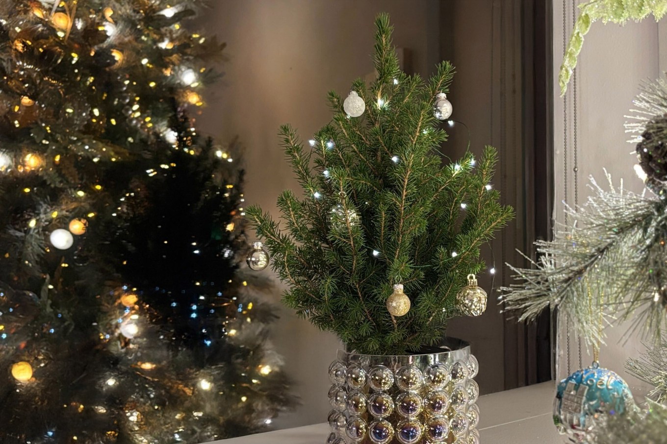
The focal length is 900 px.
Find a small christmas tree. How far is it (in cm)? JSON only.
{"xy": [383, 212], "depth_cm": 92.7}
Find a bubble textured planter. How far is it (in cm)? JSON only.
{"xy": [405, 397], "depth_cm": 92.5}
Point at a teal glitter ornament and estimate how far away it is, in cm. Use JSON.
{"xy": [589, 400], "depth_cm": 81.8}
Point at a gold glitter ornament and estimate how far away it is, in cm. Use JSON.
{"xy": [472, 298], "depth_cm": 95.8}
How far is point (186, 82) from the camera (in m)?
1.15
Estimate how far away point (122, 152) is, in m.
1.10
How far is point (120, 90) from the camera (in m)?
1.10
